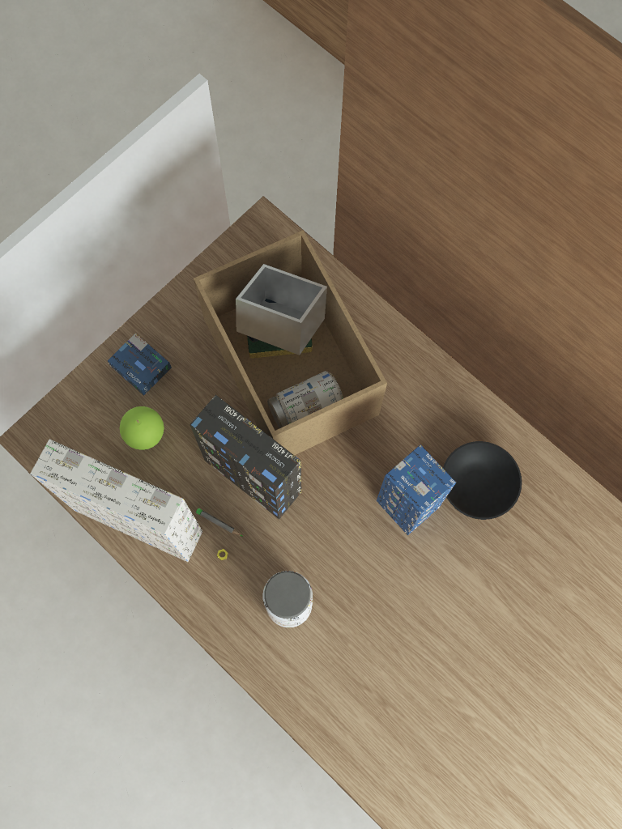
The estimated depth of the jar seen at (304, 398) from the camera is 1.56 m.
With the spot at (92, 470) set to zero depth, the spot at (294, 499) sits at 0.24 m.
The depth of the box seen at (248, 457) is 1.38 m.
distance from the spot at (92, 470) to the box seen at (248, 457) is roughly 0.23 m
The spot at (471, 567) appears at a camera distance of 1.55 m.
